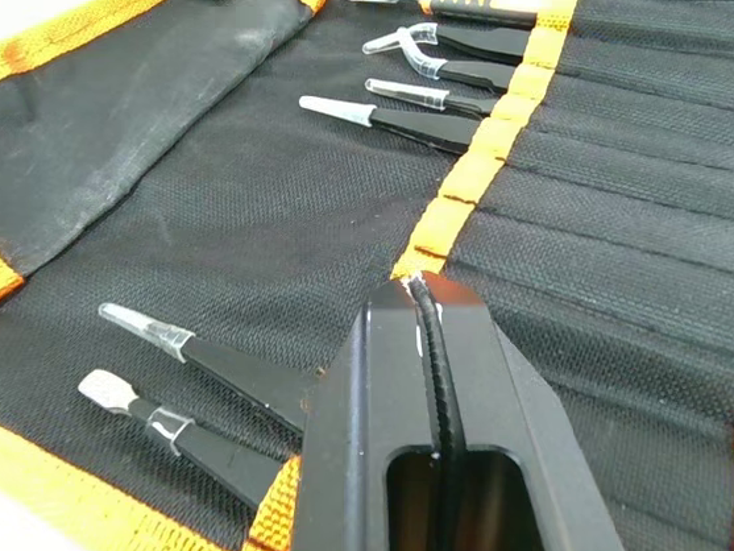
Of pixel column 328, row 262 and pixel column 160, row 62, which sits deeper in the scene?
pixel column 160, row 62
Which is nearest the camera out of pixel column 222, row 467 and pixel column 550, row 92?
pixel column 222, row 467
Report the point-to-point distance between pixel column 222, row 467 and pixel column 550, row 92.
~4.8 inches
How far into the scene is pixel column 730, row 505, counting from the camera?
~3.0 inches
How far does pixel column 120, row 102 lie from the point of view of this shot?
~6.4 inches
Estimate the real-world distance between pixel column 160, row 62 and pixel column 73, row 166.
~1.9 inches
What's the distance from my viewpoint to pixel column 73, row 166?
~5.8 inches
